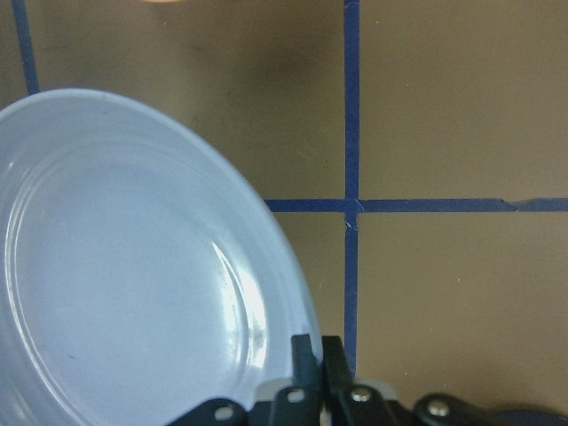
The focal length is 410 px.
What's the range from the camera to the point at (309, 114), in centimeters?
29.2 cm
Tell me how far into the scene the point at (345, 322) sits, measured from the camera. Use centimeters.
33.0 cm
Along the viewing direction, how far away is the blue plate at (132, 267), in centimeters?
18.9 cm
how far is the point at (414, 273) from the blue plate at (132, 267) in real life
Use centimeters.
21.0 cm
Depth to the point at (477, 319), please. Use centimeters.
31.6 cm
